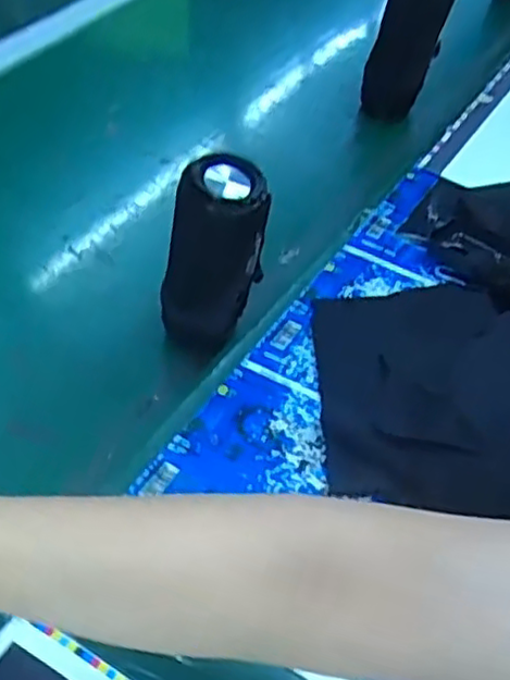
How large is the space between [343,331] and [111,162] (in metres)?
0.365

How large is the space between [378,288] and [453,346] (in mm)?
122

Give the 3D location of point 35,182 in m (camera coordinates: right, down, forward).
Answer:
(-0.248, -0.174, 0.821)

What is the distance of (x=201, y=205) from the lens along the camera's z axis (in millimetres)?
497

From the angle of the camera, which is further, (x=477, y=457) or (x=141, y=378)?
(x=141, y=378)

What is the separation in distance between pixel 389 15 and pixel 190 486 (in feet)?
1.896

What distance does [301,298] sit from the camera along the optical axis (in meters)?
0.632

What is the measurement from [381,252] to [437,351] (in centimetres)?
17.7

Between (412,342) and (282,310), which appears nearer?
(412,342)

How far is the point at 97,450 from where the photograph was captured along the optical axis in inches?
20.70

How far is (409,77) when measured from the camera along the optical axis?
0.933m

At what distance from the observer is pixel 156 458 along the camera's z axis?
497mm

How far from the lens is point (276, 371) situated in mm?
570

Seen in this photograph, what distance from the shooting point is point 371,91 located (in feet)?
3.155

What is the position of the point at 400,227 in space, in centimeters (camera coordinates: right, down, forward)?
(13.1, -9.9, 70.9)

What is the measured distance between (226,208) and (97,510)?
0.251 meters

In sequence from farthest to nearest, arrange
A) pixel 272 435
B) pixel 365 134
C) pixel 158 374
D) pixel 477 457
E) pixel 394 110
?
pixel 394 110 → pixel 365 134 → pixel 158 374 → pixel 272 435 → pixel 477 457

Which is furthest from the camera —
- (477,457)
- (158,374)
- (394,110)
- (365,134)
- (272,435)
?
(394,110)

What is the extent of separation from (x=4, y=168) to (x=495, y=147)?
526 mm

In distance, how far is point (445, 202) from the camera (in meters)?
0.741

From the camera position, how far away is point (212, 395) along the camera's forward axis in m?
0.547

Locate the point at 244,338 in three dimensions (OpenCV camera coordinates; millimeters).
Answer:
(-10, 1, 590)
